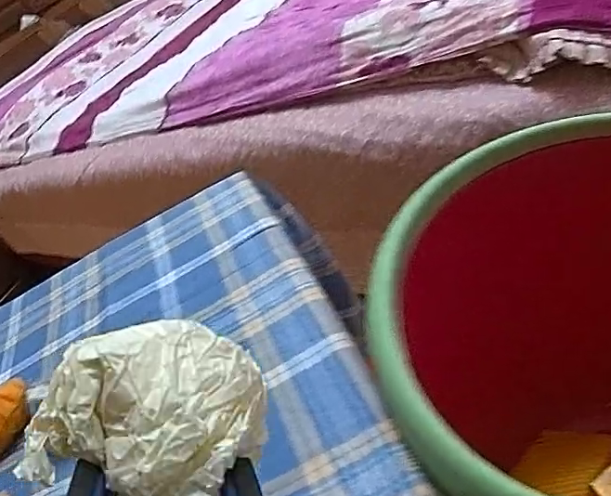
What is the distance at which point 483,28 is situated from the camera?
0.644 meters

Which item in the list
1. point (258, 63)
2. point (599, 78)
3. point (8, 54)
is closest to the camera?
point (599, 78)

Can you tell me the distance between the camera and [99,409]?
0.109m

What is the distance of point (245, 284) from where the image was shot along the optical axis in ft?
1.204

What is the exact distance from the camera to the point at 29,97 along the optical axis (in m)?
1.738

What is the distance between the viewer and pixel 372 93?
0.770 meters

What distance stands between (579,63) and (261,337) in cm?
49.9

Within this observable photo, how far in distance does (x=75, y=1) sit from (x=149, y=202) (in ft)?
5.438

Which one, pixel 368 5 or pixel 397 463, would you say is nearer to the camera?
pixel 397 463

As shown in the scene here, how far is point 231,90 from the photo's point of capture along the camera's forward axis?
3.128 feet

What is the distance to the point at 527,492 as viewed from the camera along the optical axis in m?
0.170

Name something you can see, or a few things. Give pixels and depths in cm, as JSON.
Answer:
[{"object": "red bin", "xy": [436, 280], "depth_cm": 30.0}, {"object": "crumpled cream paper wad", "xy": [158, 419], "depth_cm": 10.8}]

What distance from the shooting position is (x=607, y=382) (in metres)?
0.385

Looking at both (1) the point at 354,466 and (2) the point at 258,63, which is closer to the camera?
(1) the point at 354,466

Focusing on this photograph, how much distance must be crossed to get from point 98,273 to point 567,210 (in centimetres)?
37.3

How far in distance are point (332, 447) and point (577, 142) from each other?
224mm

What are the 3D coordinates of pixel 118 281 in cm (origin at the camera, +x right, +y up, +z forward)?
(-15.0, -2.6, 44.1)

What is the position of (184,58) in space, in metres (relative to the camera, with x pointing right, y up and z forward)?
(-0.285, 0.486, 1.376)
